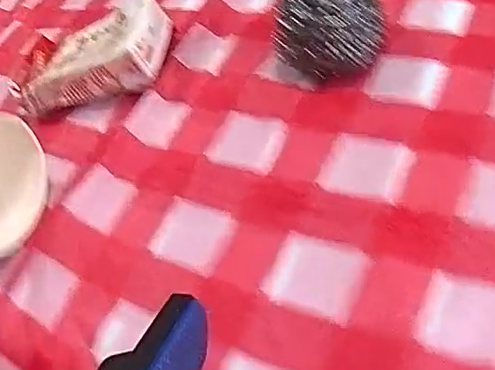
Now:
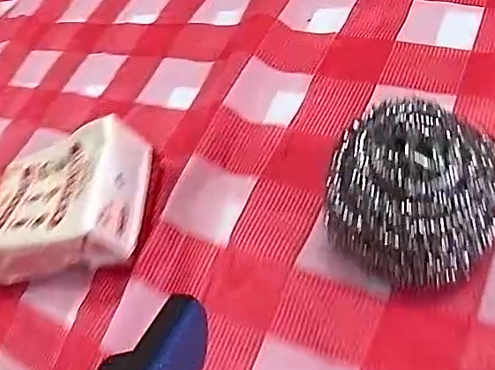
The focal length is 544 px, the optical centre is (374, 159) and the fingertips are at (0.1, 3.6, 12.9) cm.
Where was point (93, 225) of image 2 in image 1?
[131, 48]
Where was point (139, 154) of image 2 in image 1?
[163, 20]
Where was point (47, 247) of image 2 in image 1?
[94, 70]
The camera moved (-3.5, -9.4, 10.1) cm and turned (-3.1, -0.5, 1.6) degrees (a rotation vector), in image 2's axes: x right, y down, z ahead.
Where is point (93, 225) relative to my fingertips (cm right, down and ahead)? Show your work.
Match in image 1: (131, 48)
Lens distortion: too large to triangulate
Depth ≈ 16.7 cm
Right of the camera ≈ -9.6 cm
Down from the camera ≈ 2.2 cm
Offset = (right, down, depth) - fingertips = (-9.6, 2.2, 16.7) - (0.1, 3.6, 12.9) = (-9.7, -1.4, 3.8) cm
Would closing now pinch that exact spot? no
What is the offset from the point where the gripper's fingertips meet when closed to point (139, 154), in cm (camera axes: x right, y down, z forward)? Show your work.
Match in image 1: (163, 20)
Lens distortion: too large to triangulate
Depth ≈ 19.5 cm
Right of the camera ≈ -9.0 cm
Down from the camera ≈ -0.2 cm
Offset = (right, down, depth) - fingertips = (-9.0, -0.2, 19.5) - (0.1, 3.6, 12.9) = (-9.1, -3.8, 6.6) cm
Would closing now pinch that exact spot? no
